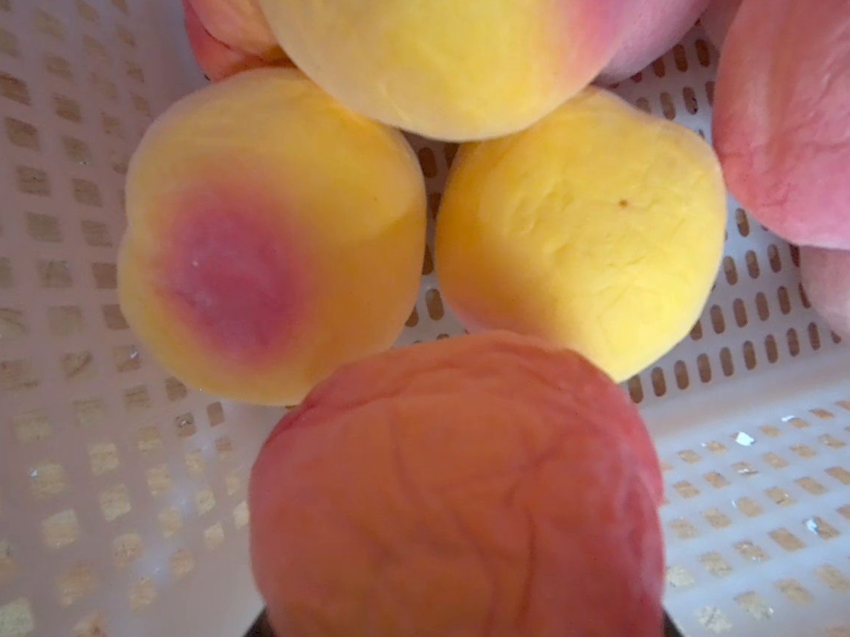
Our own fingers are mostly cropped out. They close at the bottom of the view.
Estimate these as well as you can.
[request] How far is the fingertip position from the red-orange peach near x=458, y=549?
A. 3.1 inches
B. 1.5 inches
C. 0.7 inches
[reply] B
